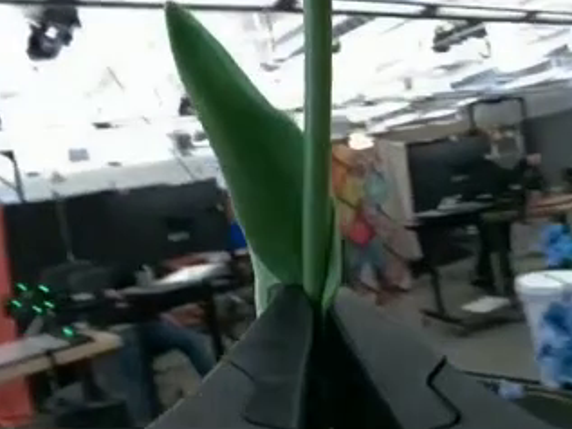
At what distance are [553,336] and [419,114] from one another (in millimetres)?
4554

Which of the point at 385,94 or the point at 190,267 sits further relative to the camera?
the point at 385,94

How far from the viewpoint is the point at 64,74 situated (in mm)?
3993

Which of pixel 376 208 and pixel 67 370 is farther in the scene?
pixel 376 208

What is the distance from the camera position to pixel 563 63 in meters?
4.917

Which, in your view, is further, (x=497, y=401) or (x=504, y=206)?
(x=504, y=206)

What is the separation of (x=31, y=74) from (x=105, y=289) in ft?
5.865

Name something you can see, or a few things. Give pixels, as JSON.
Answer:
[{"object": "peach tulip stem", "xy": [314, 150]}, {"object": "long leaf", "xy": [242, 132]}]

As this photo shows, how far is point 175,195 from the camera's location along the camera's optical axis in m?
3.368

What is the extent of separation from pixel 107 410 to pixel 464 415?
262.4 centimetres

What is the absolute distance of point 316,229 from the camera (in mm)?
99

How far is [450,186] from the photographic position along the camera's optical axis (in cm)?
465.3

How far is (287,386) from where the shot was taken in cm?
6.8

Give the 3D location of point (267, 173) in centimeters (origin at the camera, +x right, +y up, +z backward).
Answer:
(-0.3, 0.8, -10.9)

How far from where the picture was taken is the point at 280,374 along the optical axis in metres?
0.071

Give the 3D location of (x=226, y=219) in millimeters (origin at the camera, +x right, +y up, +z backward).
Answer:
(-349, -27, -3399)

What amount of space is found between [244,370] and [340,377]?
2.2 cm

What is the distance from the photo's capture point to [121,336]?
292.7 cm
